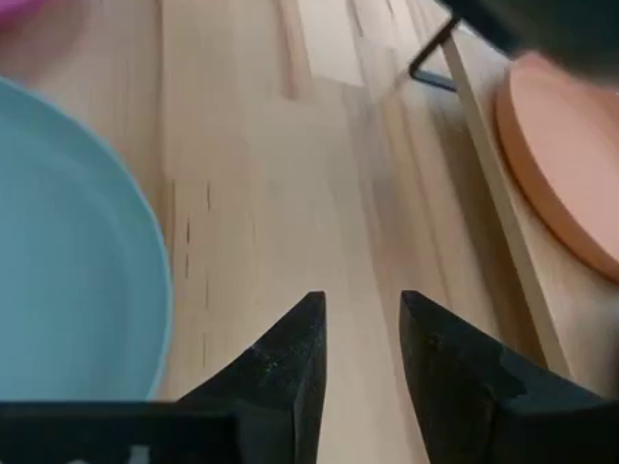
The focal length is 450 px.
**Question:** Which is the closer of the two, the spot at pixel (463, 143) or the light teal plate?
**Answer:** Going with the light teal plate.

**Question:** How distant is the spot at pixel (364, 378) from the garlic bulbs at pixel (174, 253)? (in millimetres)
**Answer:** I can't spot any garlic bulbs.

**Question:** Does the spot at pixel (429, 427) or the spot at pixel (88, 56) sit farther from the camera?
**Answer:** The spot at pixel (88, 56), by depth.

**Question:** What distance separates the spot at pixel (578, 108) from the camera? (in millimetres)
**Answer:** It's 338 mm away.

